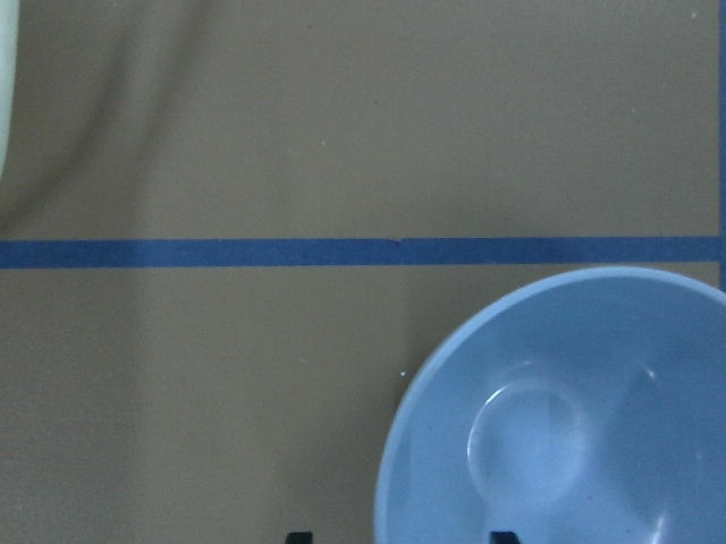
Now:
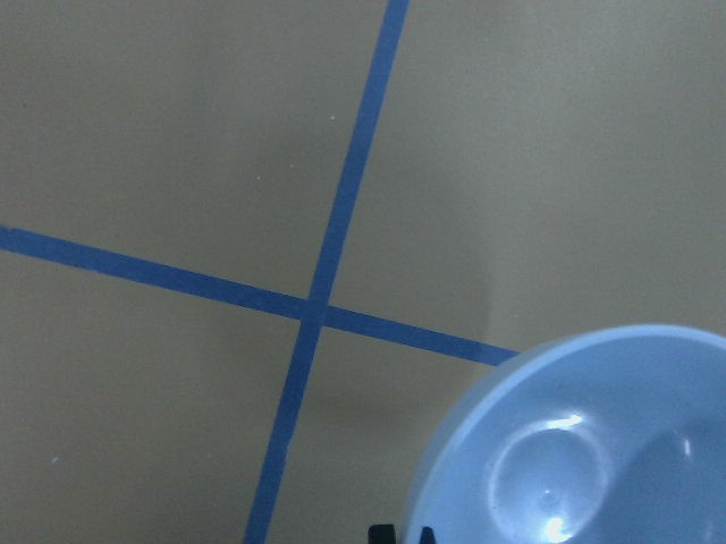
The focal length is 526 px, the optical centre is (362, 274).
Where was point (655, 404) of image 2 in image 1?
out of view
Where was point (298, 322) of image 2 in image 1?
[716, 263]
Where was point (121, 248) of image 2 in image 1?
[518, 230]
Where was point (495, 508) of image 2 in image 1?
out of view
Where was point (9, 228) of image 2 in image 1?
[402, 240]
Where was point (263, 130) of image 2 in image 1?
[629, 53]
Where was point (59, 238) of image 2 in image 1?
[453, 237]
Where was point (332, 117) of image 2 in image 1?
[699, 14]
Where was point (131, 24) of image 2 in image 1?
out of view
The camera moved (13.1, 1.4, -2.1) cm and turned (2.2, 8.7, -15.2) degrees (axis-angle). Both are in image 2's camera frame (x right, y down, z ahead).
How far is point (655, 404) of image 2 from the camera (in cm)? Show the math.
Match in image 1: out of view, so can't triangulate
Depth ≈ 18.8 cm
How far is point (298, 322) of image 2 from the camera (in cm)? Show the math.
Match in image 1: (716, 263)
Lens distortion: small
Without the rotation = (716, 263) rotated by (-2.2, -8.7, 15.2) degrees = (601, 359)
Parallax in x = 601 - 298 = 303 px
Pixels from centre = 601 - 362 = 239 px
Depth = (focal length × move right - pixels from centre × move ahead) / parallax = (526 × 13.1 - 239 × (-2.1)) / 303 = (6890.6 - (-501.9)) / 303 = 7392.5 / 303 = 24.4 cm
